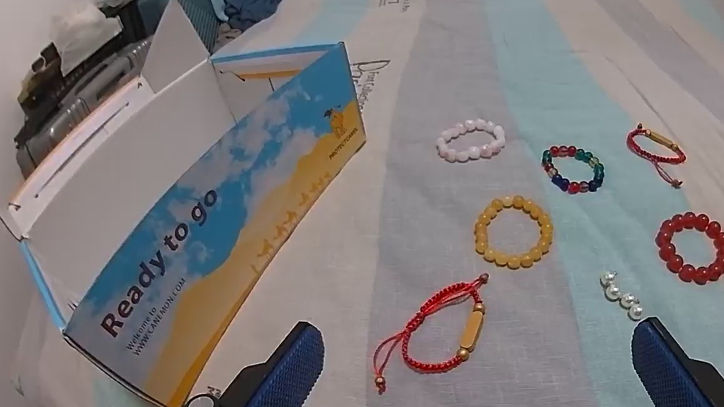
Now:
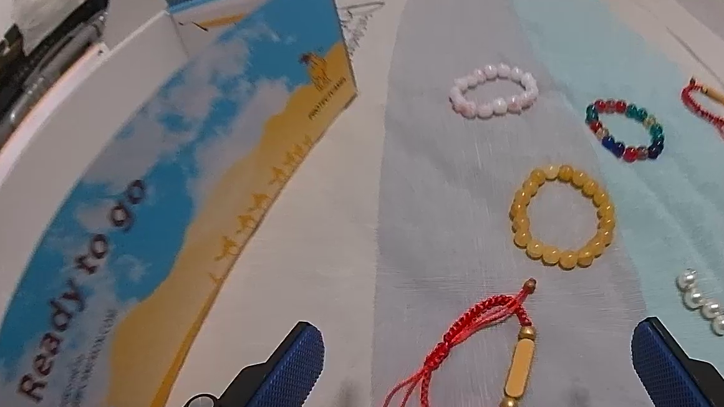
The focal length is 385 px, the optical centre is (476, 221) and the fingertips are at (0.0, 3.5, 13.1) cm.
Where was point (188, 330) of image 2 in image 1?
[232, 305]
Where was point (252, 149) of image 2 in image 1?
[288, 178]
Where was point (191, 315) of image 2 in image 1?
[236, 294]
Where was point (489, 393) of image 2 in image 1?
[449, 347]
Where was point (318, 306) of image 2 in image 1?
[331, 291]
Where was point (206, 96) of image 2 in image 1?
[260, 137]
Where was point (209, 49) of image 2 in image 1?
[263, 104]
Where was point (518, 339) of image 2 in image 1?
[472, 311]
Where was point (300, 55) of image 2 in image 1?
[325, 110]
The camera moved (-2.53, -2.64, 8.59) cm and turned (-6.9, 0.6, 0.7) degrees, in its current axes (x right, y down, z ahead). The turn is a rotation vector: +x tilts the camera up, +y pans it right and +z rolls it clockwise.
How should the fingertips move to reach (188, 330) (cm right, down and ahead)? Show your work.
In image 1: (232, 305)
Lens distortion: too large to triangulate
Estimated depth ~ 17.1 cm
Right of the camera ~ -16.8 cm
Down from the camera ~ 6.3 cm
From the fingertips = (right, down, depth) - fingertips = (-16.8, 6.3, 17.1) - (0.0, 3.5, 13.1) = (-16.8, 2.8, 4.0) cm
If I closed now, would that point be between the fingertips? no
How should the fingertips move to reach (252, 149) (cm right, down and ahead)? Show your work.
In image 1: (288, 178)
Lens distortion: too large to triangulate
Estimated depth ~ 20.6 cm
Right of the camera ~ -13.9 cm
Down from the camera ~ -4.5 cm
From the fingertips = (right, down, depth) - fingertips = (-13.9, -4.5, 20.6) - (0.0, 3.5, 13.1) = (-13.9, -8.0, 7.5) cm
If I closed now, would that point be between the fingertips? no
